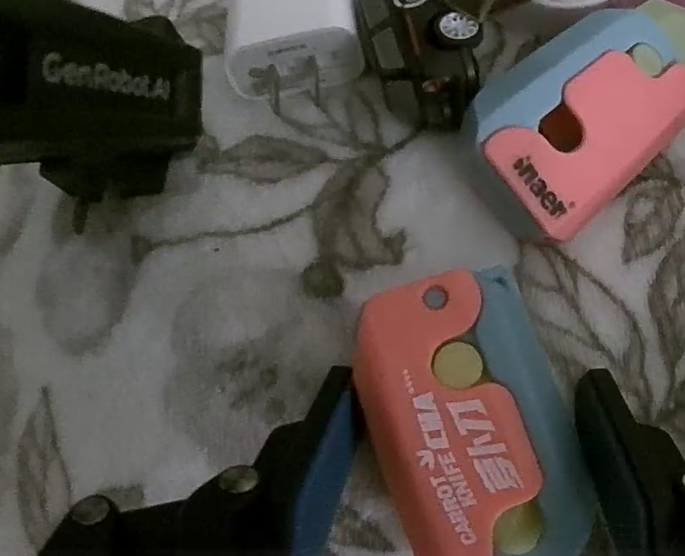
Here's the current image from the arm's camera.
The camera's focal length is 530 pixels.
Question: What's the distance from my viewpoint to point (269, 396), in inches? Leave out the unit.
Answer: 5.2

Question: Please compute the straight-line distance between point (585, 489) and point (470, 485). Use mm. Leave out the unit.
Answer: 25

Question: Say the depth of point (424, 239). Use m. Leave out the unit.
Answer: 0.137

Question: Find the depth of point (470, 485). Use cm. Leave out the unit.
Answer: 9.5

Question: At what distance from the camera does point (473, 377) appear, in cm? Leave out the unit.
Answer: 10.3

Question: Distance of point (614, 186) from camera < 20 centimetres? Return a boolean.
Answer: True

